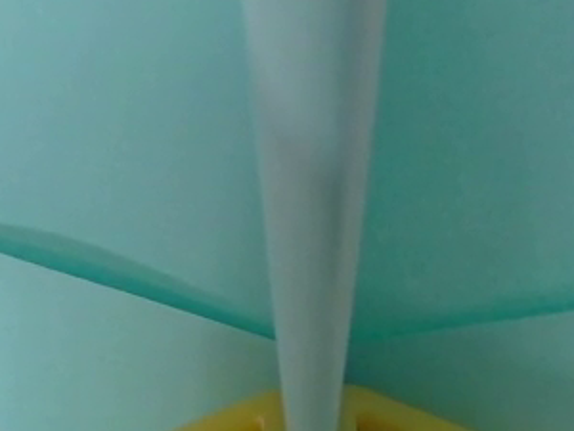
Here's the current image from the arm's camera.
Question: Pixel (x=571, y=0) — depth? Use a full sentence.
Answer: Looking through the camera, pixel (x=571, y=0) is about 8.8 centimeters away.

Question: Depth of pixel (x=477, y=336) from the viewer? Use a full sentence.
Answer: The camera's distance to pixel (x=477, y=336) comes out to 9.3 centimeters.

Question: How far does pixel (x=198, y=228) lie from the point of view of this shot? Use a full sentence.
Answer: Pixel (x=198, y=228) has a depth from the camera of 9.4 centimeters.

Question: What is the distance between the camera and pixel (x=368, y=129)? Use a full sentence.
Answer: Along the camera's viewing axis, pixel (x=368, y=129) is 9.2 centimeters out.

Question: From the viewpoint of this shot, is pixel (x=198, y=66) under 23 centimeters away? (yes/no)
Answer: Yes.

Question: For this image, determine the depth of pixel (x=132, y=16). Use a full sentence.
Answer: Looking through the camera, pixel (x=132, y=16) is about 9.1 centimeters away.

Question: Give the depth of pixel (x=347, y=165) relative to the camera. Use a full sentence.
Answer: Looking through the camera, pixel (x=347, y=165) is about 9.3 centimeters away.

